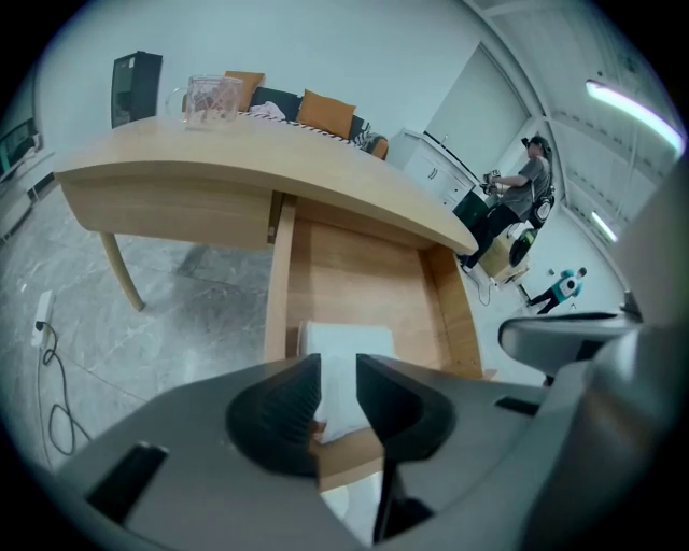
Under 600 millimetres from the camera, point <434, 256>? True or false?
true

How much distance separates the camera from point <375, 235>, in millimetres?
approx. 311 millimetres

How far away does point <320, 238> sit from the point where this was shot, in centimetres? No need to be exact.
approx. 25 centimetres

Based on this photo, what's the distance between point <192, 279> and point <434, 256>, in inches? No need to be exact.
approx. 29 inches

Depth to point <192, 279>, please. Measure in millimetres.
approx. 428 millimetres

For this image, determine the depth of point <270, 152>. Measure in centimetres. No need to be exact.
approx. 16 centimetres

